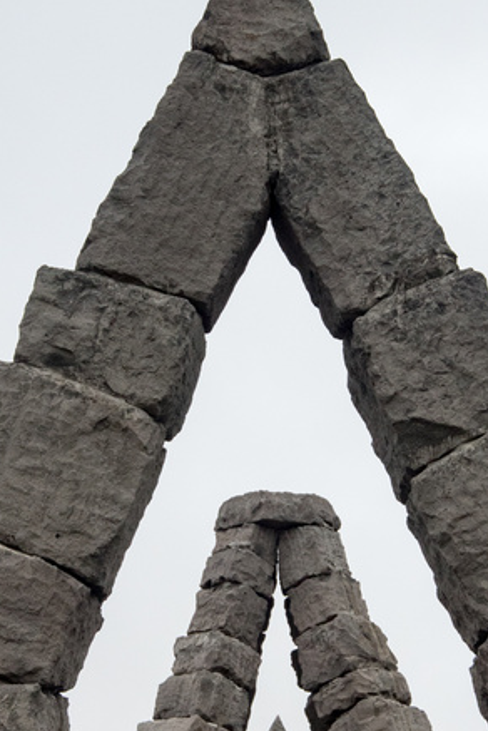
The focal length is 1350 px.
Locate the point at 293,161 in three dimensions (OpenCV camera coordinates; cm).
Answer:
(22, -90, 611)

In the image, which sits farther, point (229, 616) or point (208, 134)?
point (229, 616)

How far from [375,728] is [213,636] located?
4.88 ft

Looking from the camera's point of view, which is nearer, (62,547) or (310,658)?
(62,547)

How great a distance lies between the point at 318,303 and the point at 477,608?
5.43ft

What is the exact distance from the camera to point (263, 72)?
636cm

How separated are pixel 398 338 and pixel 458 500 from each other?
757 millimetres

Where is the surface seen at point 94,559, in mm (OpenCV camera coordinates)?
(-598, 776, 5376)

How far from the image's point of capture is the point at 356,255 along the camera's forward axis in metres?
5.91

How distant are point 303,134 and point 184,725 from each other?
18.2 ft

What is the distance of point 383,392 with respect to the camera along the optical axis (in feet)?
18.3

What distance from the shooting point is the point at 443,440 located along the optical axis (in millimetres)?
5484

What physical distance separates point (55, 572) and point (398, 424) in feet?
4.95

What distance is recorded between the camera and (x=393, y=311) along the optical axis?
5717 millimetres

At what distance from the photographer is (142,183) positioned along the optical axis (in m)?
5.98

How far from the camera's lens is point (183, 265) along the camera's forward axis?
5886mm

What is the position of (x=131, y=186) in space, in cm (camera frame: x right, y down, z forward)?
(-49, -77, 598)

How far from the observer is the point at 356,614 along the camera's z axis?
35.5 feet

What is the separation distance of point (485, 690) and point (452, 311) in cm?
156

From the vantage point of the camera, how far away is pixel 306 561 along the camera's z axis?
1112cm
